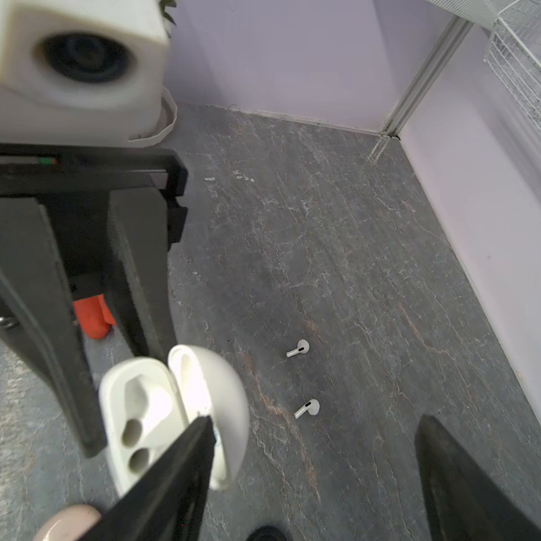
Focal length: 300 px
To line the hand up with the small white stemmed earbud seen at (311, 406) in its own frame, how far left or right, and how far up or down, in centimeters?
0.1 cm left, then 22.5 cm down.
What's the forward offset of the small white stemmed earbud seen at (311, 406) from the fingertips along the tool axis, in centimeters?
~19.1 cm.
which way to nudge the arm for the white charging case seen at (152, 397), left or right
Left.
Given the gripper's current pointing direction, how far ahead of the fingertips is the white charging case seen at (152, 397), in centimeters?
~0.9 cm.
